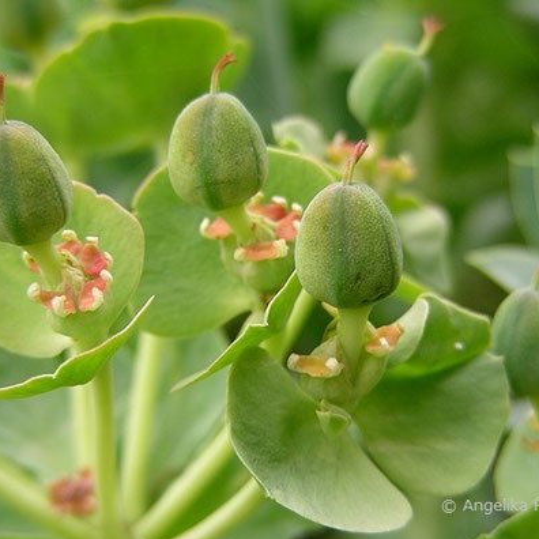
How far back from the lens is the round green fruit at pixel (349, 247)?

8.3 centimetres.

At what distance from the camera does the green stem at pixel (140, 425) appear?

10.4 centimetres.

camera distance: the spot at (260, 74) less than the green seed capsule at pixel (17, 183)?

No.

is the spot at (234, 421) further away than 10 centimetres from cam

No.

